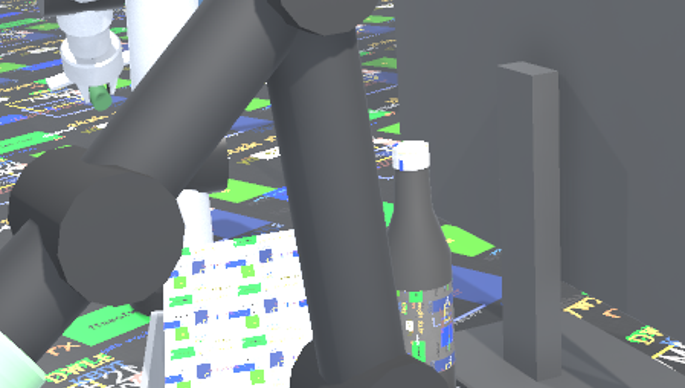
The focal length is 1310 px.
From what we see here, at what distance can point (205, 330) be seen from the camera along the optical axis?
3.323ft

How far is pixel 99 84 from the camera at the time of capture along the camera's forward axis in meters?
1.724

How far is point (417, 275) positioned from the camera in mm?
1077

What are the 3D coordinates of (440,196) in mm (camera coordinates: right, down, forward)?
(97, 2, 1315)

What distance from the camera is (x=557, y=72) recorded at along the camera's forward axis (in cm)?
108.1

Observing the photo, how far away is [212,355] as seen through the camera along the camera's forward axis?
39.12 inches

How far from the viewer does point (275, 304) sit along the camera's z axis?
1.025 meters

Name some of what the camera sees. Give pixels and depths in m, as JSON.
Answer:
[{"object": "book", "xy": [235, 349], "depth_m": 0.995}, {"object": "bottle", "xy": [421, 265], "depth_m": 1.075}, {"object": "monitor", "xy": [598, 121], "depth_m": 1.044}]

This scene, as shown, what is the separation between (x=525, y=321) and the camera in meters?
1.148

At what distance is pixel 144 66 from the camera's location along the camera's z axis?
4.248ft
